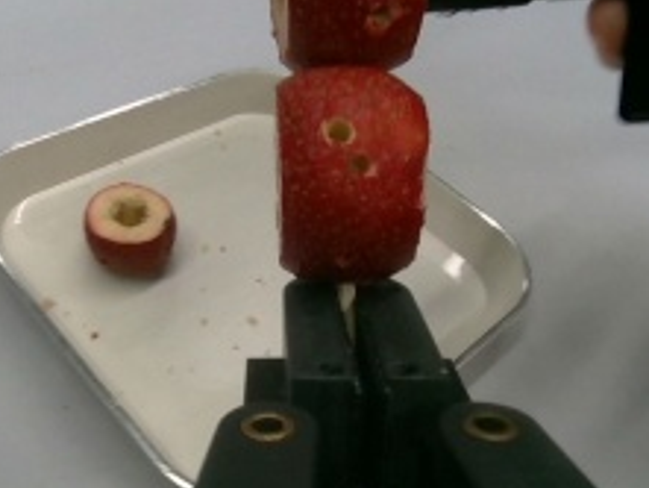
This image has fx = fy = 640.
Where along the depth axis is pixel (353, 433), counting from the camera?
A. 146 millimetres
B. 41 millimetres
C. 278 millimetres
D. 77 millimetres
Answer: D
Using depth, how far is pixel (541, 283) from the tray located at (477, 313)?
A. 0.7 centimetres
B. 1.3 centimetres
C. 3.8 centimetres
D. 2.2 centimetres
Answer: C
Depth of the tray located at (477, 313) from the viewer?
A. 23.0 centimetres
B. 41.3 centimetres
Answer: A
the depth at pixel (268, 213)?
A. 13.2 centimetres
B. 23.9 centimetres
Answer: B
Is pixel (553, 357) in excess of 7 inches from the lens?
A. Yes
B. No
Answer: A
